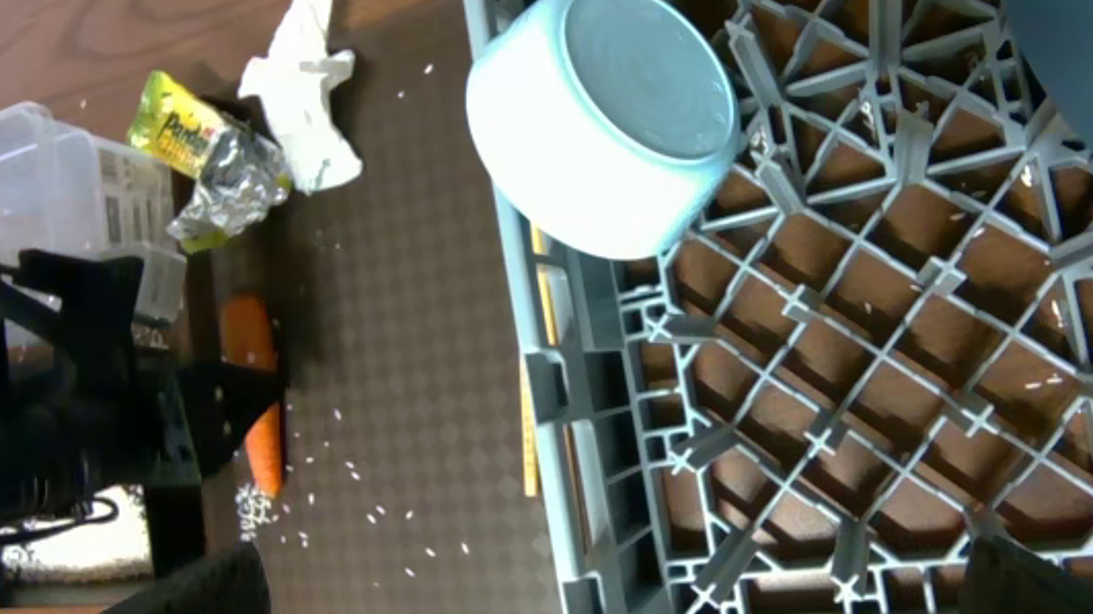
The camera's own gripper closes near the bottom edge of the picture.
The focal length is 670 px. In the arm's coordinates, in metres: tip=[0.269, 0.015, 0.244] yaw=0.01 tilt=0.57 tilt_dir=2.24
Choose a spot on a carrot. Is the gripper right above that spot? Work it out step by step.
Carrot: pixel (247, 333)
Going straight down, the gripper lands at: (805, 433)
Offset right in the image ≈ -0.363 m
Offset up in the image ≈ 0.050 m
Image right, in the arm's axes = (cos(yaw), sin(yaw)) = (cos(0.01), sin(0.01)) = (1.000, 0.010)
Image up, in the arm's axes = (-sin(yaw), cos(yaw)) = (-0.010, 1.000)
Move = offset right * image right + offset up * image up = -0.363 * (1.000, 0.010) + 0.050 * (-0.010, 1.000) = (-0.363, 0.046) m
New position = tip + move = (0.269, 0.015) + (-0.363, 0.046) = (-0.094, 0.061) m
Length of the move = sqrt((-0.363)^2 + 0.046^2) = 0.366 m
Lined up (within 0.02 m)? 0.366 >= 0.02, so no
